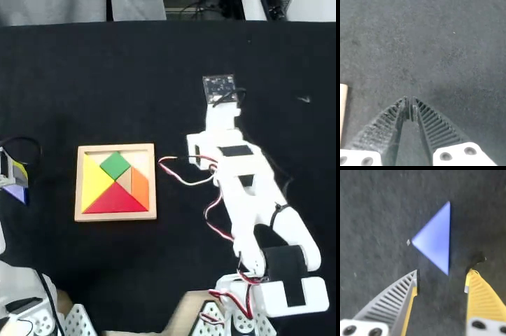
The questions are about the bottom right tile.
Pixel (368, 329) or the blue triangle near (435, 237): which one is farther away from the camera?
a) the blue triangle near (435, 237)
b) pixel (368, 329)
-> a
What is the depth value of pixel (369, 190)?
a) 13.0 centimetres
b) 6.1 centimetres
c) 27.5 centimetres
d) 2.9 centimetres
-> a
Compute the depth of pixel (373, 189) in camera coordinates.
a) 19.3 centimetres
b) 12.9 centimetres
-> b
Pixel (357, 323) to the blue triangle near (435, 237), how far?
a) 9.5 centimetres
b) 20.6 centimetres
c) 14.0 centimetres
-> a
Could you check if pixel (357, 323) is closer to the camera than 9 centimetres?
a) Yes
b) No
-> a
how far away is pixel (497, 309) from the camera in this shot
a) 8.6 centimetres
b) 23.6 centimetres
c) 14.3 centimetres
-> a
